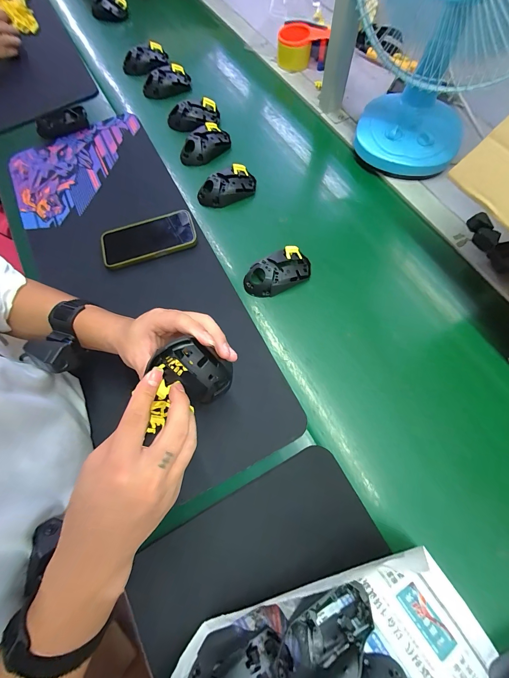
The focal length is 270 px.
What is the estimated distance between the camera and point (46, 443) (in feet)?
0.937

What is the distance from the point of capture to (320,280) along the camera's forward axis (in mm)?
575

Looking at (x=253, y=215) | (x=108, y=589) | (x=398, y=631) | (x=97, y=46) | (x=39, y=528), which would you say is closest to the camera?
(x=108, y=589)

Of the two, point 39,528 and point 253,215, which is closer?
point 39,528

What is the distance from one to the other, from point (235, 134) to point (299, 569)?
0.934 metres

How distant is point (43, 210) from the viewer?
533 millimetres

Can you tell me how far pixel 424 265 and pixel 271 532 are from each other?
504 millimetres

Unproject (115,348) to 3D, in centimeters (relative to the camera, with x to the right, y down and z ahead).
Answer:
(-16.2, 1.1, 31.6)

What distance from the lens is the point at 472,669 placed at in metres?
0.285

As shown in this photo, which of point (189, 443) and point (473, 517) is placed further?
point (473, 517)

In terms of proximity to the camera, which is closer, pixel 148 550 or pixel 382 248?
pixel 148 550

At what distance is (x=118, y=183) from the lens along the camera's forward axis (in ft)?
1.815

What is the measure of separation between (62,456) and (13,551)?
9.1cm

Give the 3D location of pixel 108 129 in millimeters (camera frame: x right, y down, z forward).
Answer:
(-322, -463, 597)

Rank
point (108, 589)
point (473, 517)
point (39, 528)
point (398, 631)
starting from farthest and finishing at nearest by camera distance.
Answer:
point (473, 517), point (398, 631), point (39, 528), point (108, 589)

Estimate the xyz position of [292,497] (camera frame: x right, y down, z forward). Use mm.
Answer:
(56, 233, 395)

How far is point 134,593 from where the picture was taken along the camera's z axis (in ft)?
1.075

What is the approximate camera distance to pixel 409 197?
20.63 inches

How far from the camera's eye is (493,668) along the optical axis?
29.1 centimetres

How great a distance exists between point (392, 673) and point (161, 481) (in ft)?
1.083

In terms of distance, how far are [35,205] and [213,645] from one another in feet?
2.504

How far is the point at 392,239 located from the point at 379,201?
8.7 cm

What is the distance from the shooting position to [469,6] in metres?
0.330
